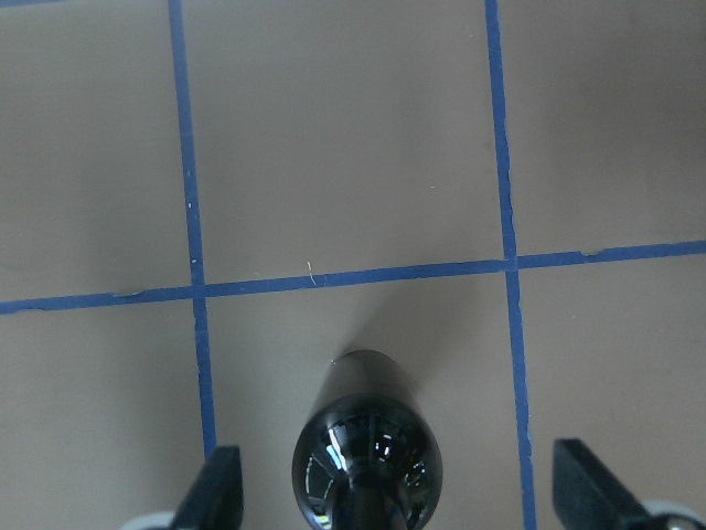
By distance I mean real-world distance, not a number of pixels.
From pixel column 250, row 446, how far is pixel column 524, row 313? Roughly 0.236 meters
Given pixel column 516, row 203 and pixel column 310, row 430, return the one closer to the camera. Pixel column 310, row 430
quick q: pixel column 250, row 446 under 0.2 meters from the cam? Nope
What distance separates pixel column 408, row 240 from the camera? Roughly 0.394 meters
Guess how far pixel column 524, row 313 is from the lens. Roughly 0.393 meters
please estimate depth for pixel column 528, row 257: Roughly 0.393 meters
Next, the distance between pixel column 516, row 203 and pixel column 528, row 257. Roughly 0.043 meters
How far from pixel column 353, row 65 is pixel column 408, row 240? Roughly 0.141 meters
